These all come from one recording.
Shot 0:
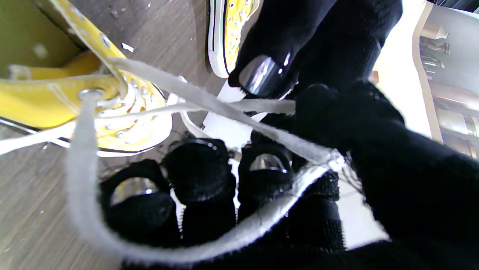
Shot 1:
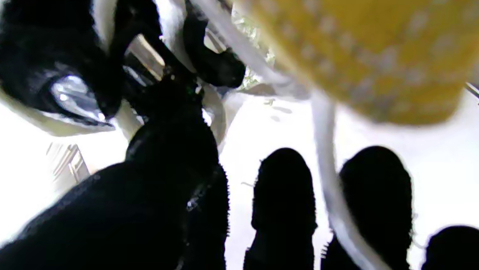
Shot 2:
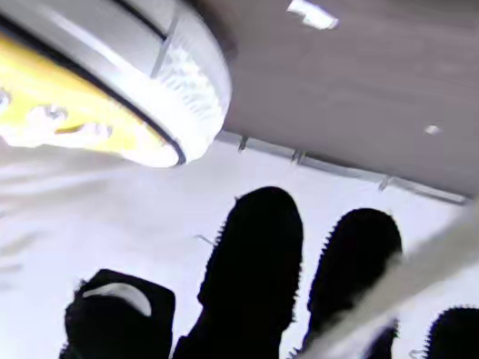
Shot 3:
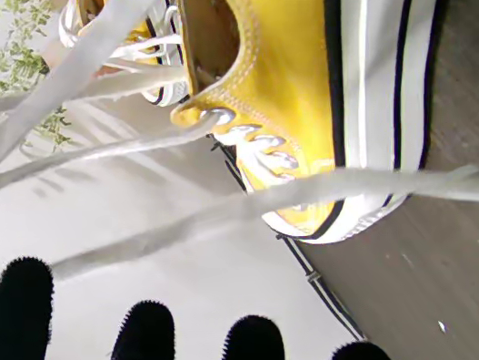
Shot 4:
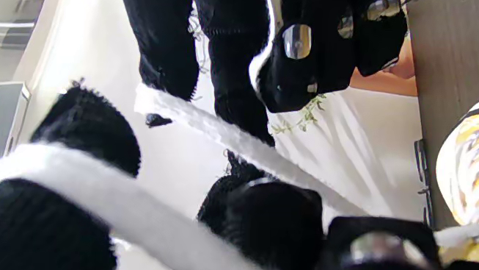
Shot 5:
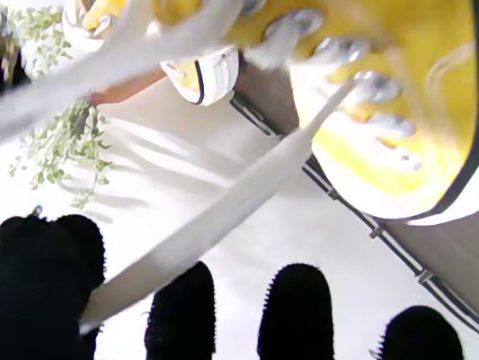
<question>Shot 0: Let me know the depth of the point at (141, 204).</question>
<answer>2.5 in</answer>
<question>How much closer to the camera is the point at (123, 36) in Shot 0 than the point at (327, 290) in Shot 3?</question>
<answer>13.0 in</answer>
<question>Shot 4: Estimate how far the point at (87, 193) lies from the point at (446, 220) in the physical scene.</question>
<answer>15.9 in</answer>
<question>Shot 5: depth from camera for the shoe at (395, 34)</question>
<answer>4.3 in</answer>
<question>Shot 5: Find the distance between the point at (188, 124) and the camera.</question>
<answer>19.5 in</answer>
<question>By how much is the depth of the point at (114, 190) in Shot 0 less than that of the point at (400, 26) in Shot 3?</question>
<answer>3.3 in</answer>
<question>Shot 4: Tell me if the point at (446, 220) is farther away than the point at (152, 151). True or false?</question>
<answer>False</answer>
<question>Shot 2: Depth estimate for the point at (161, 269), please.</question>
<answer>17.1 in</answer>
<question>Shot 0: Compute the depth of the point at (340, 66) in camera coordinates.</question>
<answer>4.4 in</answer>
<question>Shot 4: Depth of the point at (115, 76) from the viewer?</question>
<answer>22.7 in</answer>
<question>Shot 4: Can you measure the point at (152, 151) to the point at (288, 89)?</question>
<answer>15.0 in</answer>
